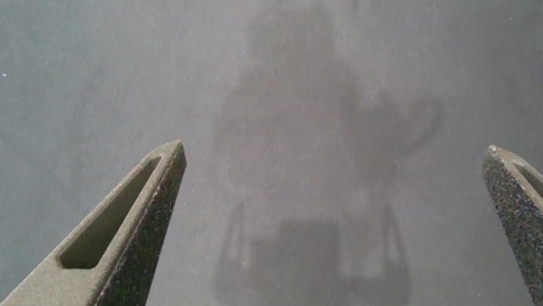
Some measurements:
Input: Measure the straight-line distance from the surface at <362, 227> to the surface at <484, 207>.
(A) 5.3 centimetres
(B) 8.6 centimetres
(C) 14.0 centimetres
Output: B
Input: Measure the straight-line distance from the surface at <198, 266> to the surface at <24, 153>.
(A) 14.8 centimetres
(B) 22.6 centimetres
(C) 34.5 centimetres
(D) 9.7 centimetres
Output: A
Input: Measure the straight-line distance from the surface at <159, 245> to the surface at <78, 98>.
(A) 15.6 centimetres
(B) 10.7 centimetres
(C) 22.6 centimetres
Output: C
Input: Distance from camera to the surface at <484, 207>: does it exceed 40 centimetres?
(A) Yes
(B) No
Output: B
Input: Out of the surface at <24, 153> and the surface at <475, 292>, which is closer in?
(A) the surface at <24, 153>
(B) the surface at <475, 292>
Output: B
Input: In this picture, how far from the camera is the surface at <198, 266>?
(A) 27.2 centimetres
(B) 16.6 centimetres
Output: A
